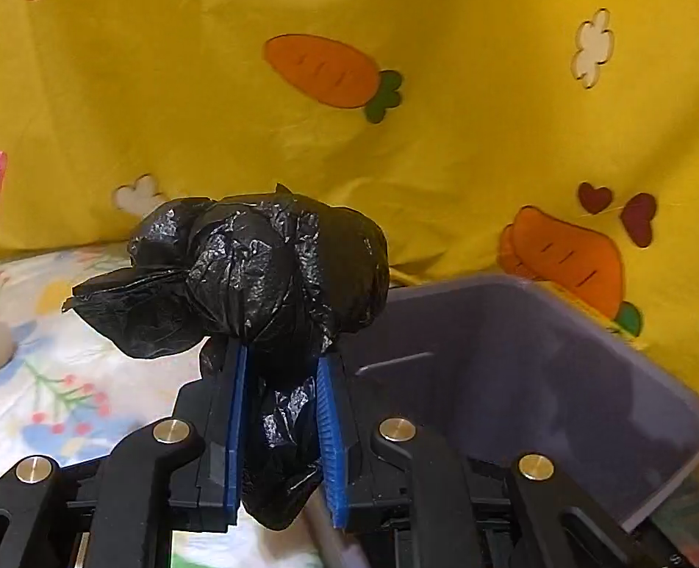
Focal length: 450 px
[request] From this vantage point, how far off is the spot at pixel (440,23) in centimeters? No need to be exact. Tell me briefly.
[reply] Looks like 45 cm.
[request] Can you tell me which is farther away, the spot at pixel (567,372) or the spot at pixel (436,255)? Answer in a sentence.
[reply] It's the spot at pixel (436,255).
[request] Where along the depth axis is the spot at pixel (561,189), counting from the camera in centimeters? No need to be exact. Tell me briefly.
[reply] Looks like 39 cm.
[request] From this vantage point, how far off is the spot at pixel (653,215) in centimeters? No need to be exact. Tell me briefly.
[reply] Depth: 33 cm.
